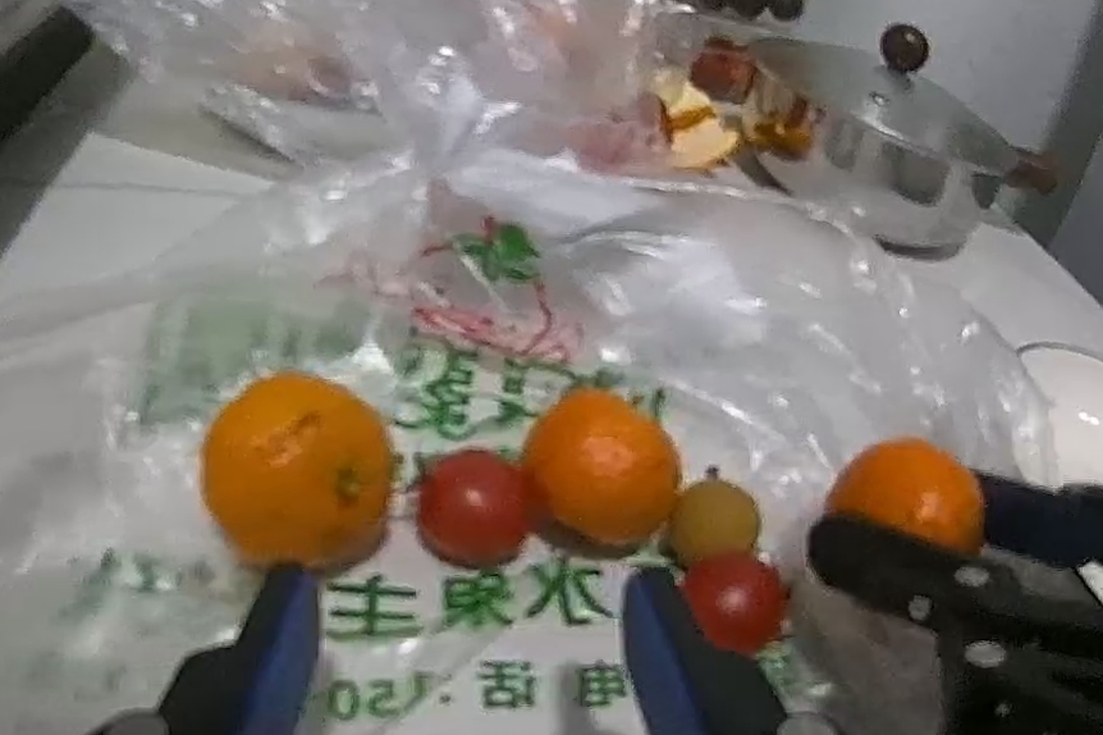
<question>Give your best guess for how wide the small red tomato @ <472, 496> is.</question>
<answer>2.7 centimetres</answer>
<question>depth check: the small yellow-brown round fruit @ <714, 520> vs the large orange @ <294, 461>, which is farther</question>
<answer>The small yellow-brown round fruit</answer>
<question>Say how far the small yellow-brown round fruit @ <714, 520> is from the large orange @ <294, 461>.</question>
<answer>10.3 centimetres</answer>
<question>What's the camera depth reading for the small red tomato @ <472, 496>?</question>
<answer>18.2 centimetres</answer>
